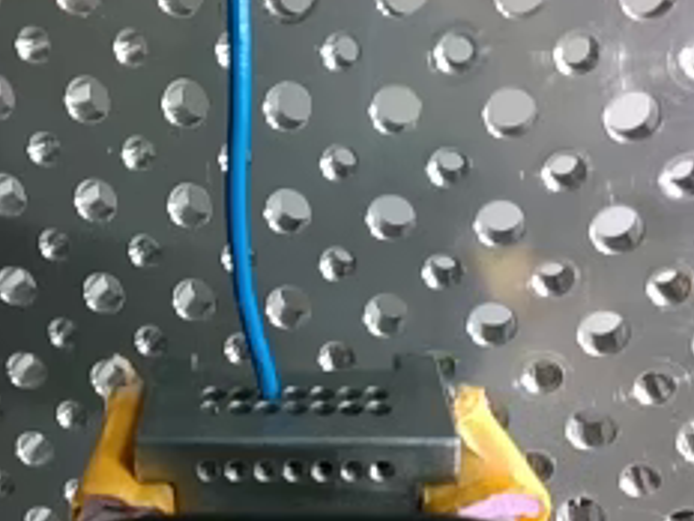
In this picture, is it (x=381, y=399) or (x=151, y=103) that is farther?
(x=151, y=103)

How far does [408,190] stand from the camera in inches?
6.65

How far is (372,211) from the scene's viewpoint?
171 mm

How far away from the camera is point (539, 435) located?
0.18m

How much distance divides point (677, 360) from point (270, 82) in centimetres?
9.1

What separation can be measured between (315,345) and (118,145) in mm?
56

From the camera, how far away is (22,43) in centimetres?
17.2

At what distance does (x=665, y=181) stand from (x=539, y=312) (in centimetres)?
3.2

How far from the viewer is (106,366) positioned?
0.19 metres

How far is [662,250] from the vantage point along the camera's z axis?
0.17 meters

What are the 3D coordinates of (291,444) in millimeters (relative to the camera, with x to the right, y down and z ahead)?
(-7, 23, 112)

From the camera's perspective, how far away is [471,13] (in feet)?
0.52

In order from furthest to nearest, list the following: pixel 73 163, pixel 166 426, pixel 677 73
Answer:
pixel 73 163 → pixel 677 73 → pixel 166 426

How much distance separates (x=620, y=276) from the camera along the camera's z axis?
0.17 meters

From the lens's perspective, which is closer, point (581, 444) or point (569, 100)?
point (569, 100)

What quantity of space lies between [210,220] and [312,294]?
0.03m

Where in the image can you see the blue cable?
[237,133]

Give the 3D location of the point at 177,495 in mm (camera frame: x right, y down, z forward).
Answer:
(-22, 30, 113)
